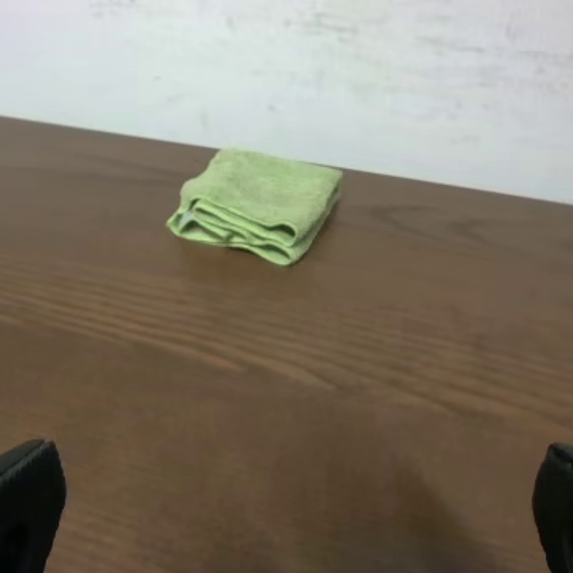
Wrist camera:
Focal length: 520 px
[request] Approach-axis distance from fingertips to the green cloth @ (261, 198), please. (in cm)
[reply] Approximately 38.6 cm.
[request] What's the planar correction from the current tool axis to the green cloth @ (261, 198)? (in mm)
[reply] Left by 31 mm, down by 61 mm.
